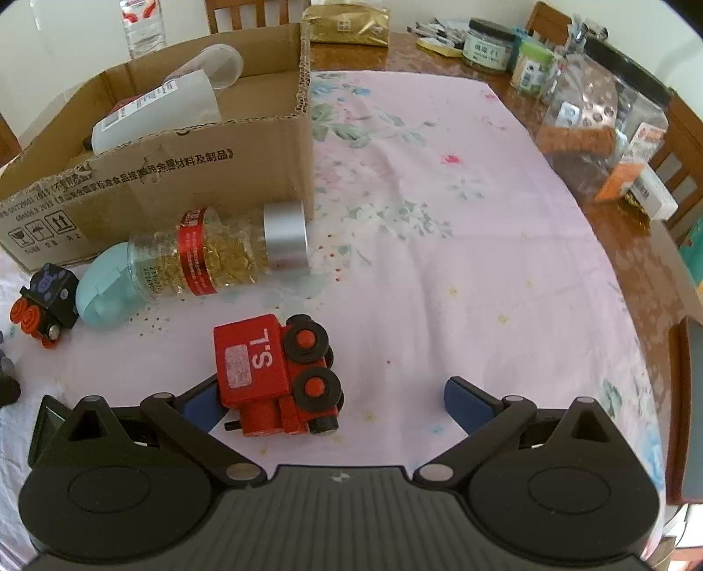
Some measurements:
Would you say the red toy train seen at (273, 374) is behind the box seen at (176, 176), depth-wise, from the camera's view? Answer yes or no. No
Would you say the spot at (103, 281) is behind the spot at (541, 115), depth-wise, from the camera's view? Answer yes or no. No
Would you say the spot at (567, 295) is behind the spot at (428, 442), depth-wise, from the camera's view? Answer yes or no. Yes
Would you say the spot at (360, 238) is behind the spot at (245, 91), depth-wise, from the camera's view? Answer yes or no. No
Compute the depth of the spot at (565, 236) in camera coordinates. 20.1 cm
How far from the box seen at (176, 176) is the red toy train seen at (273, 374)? 11.0 cm
